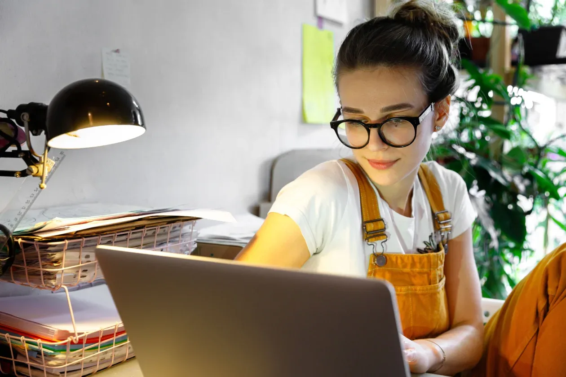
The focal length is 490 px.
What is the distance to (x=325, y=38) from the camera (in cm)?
198

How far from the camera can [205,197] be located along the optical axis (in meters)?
1.46

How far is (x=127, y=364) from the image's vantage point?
87cm

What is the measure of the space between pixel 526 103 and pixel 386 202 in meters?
1.51

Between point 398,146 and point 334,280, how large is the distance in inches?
21.6

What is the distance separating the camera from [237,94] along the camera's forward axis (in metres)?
1.55

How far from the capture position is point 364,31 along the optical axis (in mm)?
1010

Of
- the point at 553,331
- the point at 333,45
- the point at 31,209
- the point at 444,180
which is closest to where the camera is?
the point at 553,331

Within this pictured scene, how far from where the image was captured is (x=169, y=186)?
4.40ft

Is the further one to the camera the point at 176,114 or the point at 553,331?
the point at 176,114

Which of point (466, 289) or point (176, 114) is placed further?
point (176, 114)

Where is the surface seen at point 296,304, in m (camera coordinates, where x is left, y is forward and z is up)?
(-0.01, 0.46, -0.11)

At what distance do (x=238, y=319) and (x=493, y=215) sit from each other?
1.69 m

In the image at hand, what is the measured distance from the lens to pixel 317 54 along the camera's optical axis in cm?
194

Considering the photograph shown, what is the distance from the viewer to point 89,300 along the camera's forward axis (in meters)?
0.96

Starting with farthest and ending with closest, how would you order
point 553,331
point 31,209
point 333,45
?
point 333,45
point 31,209
point 553,331

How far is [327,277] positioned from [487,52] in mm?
2227

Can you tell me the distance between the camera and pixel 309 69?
1896mm

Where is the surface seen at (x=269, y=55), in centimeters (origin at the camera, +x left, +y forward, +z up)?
(5, 168, 45)

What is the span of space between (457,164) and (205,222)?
3.63 ft

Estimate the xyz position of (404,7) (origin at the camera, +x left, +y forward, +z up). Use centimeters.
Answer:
(-26, 106, 39)

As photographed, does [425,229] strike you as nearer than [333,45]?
Yes

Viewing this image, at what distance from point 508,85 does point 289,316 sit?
2099 millimetres
